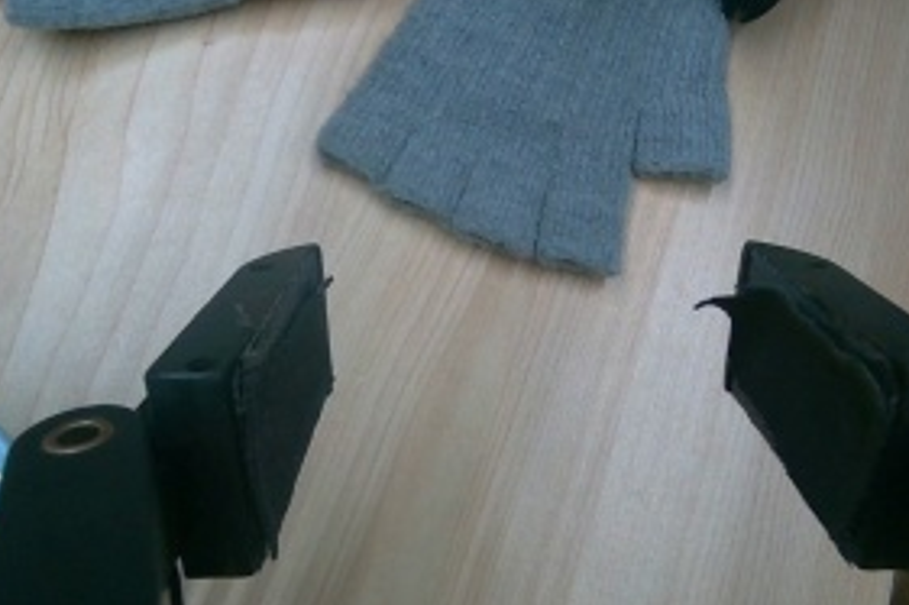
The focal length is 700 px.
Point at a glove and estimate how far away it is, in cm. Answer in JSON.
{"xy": [538, 88], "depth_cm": 21.6}
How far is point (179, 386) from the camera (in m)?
0.071
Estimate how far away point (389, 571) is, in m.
0.175
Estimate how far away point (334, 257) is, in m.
0.197
